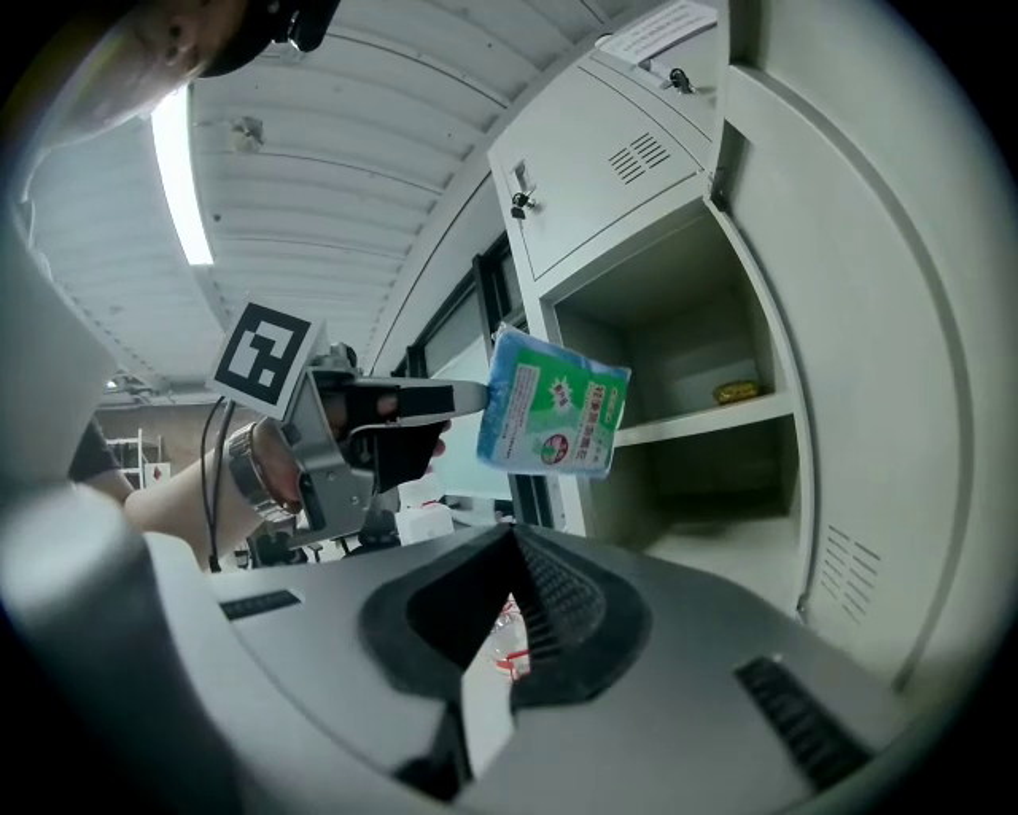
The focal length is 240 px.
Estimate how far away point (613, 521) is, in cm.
35.6
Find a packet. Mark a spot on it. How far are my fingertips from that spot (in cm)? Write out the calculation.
Where the fingertips would meet: pixel (498, 519), depth ≈ 10.7 cm
Packet: pixel (552, 400), depth ≈ 20.5 cm
Ahead = object depth - fingertip depth = 20.5 - 10.7 = 9.8 cm
Right of the fingertips ≈ 4.1 cm
Down from the fingertips ≈ -5.8 cm
Straight-line distance = sqrt(ahead^2 + right^2 + down^2) = sqrt(9.8^2 + 4.1^2 + (-5.8)^2) = 12.1 cm
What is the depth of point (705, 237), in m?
0.23
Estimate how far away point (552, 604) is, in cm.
6.8
